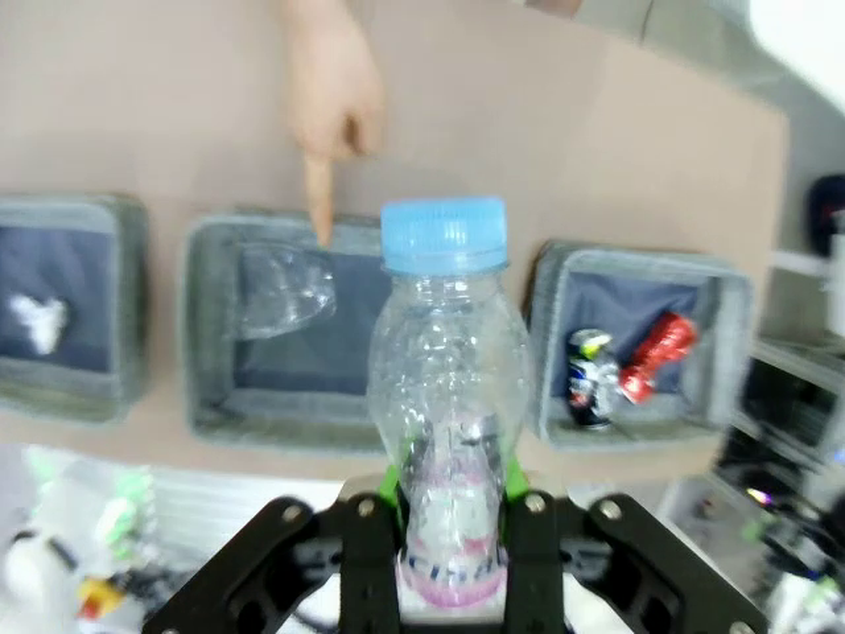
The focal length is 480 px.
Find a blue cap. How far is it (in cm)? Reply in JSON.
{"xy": [450, 237], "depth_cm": 10.3}
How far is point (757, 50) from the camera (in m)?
1.484
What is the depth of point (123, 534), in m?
0.611
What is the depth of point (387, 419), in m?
0.109
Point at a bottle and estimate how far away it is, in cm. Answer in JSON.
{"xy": [450, 390], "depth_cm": 10.2}
